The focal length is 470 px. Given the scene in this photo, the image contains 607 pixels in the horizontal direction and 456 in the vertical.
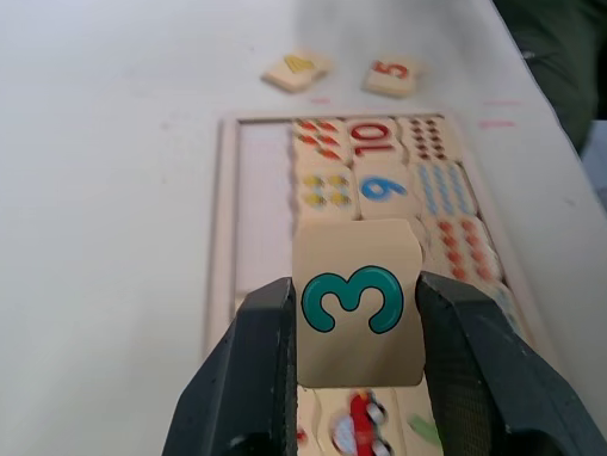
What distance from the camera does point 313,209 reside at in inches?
8.50

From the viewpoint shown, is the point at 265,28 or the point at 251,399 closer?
the point at 251,399

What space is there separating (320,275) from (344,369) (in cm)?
2.0

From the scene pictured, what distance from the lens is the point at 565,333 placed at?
180 mm

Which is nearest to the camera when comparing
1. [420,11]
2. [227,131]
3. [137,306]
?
[137,306]

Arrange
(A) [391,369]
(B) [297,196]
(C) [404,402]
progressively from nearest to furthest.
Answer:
(A) [391,369], (C) [404,402], (B) [297,196]

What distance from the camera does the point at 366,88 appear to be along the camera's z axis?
28.1 centimetres

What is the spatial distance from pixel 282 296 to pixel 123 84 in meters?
0.238

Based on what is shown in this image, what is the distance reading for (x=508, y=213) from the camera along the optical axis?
8.68 inches

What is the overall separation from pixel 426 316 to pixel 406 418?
8.2 centimetres

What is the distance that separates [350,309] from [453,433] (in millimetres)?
30

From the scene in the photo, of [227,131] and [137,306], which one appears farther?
[227,131]

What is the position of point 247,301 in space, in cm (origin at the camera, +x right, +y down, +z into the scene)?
(-1.1, 1.4, 8.8)

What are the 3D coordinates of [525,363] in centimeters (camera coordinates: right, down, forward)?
(3.1, 1.9, 6.4)

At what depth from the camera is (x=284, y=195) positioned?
22.3 centimetres

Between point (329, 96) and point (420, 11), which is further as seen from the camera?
point (420, 11)

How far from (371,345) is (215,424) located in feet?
0.130

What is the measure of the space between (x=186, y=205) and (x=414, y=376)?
0.155 metres

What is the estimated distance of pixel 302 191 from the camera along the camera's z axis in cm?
22.4

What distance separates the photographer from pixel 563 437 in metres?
0.056

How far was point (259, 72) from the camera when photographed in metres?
0.291

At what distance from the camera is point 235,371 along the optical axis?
0.219 feet

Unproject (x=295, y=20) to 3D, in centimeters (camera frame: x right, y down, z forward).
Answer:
(-0.6, -14.4, 33.1)
